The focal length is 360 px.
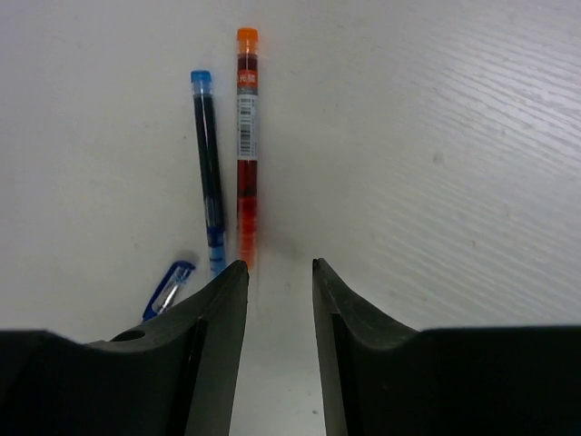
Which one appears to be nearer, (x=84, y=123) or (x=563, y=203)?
(x=563, y=203)

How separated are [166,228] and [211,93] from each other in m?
0.074

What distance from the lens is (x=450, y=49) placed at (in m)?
0.146

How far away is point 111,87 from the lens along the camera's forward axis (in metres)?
0.184

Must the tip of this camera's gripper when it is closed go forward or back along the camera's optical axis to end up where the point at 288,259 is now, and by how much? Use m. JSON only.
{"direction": "forward", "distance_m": 0.031}

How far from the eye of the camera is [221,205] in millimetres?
180

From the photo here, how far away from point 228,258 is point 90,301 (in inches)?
3.85

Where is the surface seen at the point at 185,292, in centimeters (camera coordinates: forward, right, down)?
(19.7, -5.9, 3.9)

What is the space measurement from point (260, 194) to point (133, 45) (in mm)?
98

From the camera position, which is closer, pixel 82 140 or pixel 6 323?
pixel 82 140

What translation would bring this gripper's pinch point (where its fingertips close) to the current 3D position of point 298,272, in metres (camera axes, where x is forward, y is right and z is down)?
(0.031, 0.008, 0.006)

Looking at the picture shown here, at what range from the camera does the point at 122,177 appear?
0.193 m

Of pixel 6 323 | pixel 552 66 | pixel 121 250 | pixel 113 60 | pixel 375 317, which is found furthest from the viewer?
pixel 6 323

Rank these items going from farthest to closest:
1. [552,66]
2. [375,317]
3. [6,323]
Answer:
[6,323] > [552,66] > [375,317]

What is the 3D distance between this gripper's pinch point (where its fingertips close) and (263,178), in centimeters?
4.8

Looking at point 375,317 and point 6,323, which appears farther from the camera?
point 6,323

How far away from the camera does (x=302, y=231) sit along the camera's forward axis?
0.575 feet

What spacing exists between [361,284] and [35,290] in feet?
0.663

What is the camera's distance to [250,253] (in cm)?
18.1

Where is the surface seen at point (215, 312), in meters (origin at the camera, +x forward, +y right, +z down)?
(0.089, -0.019, 0.023)

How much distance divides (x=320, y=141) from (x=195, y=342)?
0.115 meters

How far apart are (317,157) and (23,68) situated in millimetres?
170

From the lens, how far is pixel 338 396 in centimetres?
6.4

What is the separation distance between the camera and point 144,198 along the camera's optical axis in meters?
0.192

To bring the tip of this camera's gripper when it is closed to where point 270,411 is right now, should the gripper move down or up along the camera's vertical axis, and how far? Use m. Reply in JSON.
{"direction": "down", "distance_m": 0.088}

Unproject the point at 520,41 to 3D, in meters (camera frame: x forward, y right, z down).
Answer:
(0.140, 0.090, -0.071)

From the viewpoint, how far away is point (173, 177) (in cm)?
18.6
